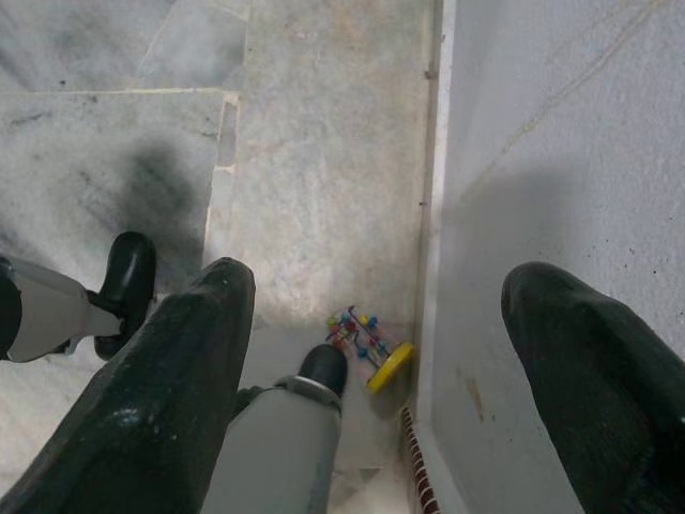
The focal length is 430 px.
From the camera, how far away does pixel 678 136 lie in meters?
0.158

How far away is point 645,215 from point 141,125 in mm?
697

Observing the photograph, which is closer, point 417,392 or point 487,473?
point 487,473

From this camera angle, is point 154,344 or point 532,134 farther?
point 532,134

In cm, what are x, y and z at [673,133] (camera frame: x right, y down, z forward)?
(12.4, -4.4, 16.0)

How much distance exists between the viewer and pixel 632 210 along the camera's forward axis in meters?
0.182

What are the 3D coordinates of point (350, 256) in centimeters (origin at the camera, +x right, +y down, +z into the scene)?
(1.4, 0.7, 65.5)

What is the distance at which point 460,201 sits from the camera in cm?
47.3

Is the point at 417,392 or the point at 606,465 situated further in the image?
the point at 417,392

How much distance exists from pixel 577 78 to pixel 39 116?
0.779m

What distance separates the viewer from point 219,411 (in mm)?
75

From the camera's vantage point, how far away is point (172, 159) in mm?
678

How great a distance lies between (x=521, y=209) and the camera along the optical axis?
29.5 centimetres

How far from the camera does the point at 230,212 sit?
0.669 metres

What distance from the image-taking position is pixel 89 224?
68.0cm

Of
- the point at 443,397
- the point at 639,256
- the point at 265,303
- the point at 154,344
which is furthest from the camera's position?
the point at 265,303

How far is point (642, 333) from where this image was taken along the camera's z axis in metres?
0.068

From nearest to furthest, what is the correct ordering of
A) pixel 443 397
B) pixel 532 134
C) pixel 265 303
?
pixel 532 134
pixel 443 397
pixel 265 303

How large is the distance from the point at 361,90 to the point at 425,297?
33.5 centimetres

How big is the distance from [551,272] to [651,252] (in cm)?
11.0

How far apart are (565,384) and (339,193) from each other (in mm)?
597

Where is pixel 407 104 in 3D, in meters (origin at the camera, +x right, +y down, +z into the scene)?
(0.102, -0.226, 0.664)

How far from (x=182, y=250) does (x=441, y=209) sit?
394 millimetres
